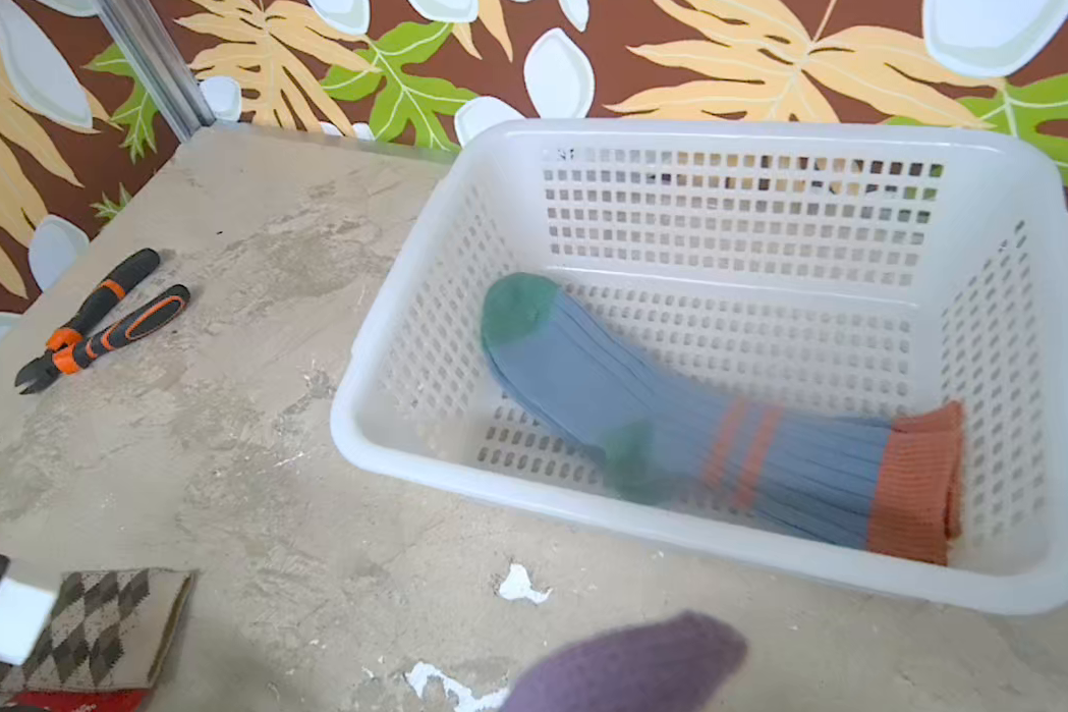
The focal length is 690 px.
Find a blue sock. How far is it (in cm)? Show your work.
Location: (689, 427)
Edge pixels: (484, 357), (956, 502)
Size in pixels = sqrt((956 - 484)^2 + (502 - 357)^2) = 494 px
Actual size ≈ 28.3 cm
Distance = focal length * actual size / size in pixels = 690 * 28.3 / 494 = 39.5 cm
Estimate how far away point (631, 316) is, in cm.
49.3
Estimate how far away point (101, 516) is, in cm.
50.1
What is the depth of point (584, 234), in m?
0.51
